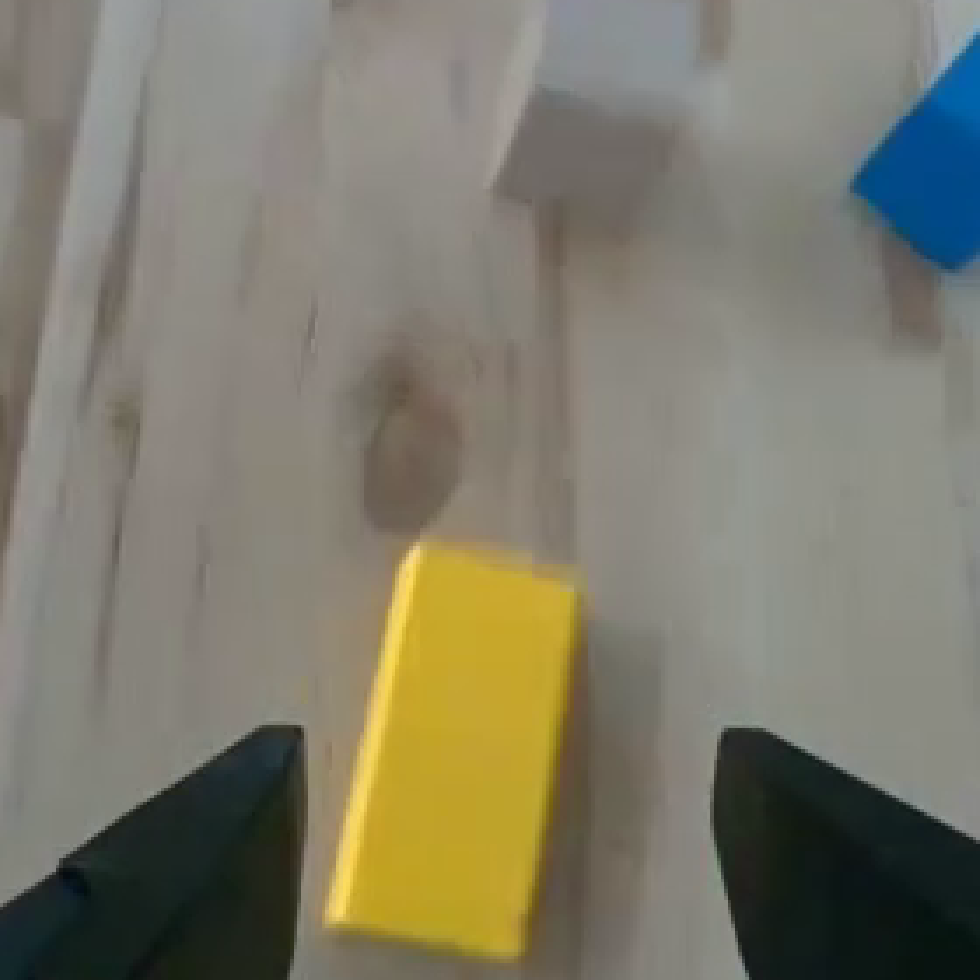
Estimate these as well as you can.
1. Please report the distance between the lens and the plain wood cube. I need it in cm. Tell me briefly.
Close to 20.1 centimeters.
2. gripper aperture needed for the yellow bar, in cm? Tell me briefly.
Probably around 3.0 centimeters.
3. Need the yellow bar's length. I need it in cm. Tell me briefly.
Best guess, 6.2 centimeters.
